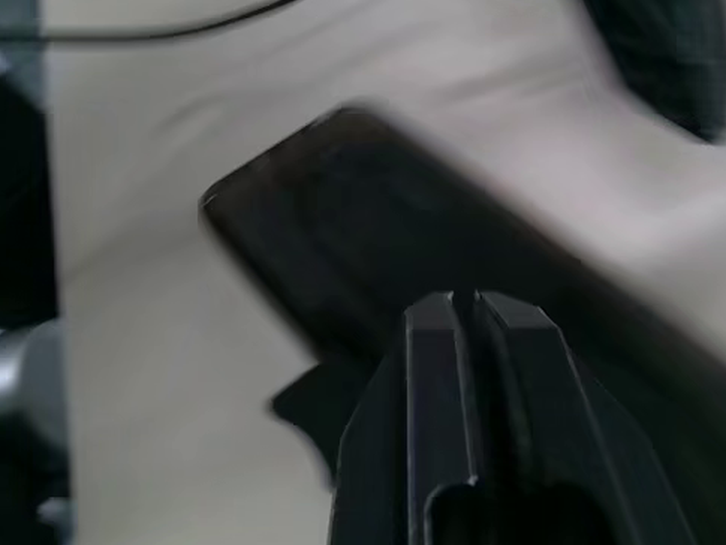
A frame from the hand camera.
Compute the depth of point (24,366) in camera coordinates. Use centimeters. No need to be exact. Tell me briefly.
From where the picture was taken, point (24,366) is about 39 cm away.
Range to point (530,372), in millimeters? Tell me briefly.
Looking through the camera, point (530,372) is about 66 mm away.
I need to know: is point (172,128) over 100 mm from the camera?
Yes.
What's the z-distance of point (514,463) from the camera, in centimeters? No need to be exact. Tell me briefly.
Point (514,463) has a depth from the camera of 6 cm.
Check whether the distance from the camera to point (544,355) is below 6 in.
Yes.
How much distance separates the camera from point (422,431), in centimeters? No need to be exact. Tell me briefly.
The distance between the lens and point (422,431) is 6 cm.
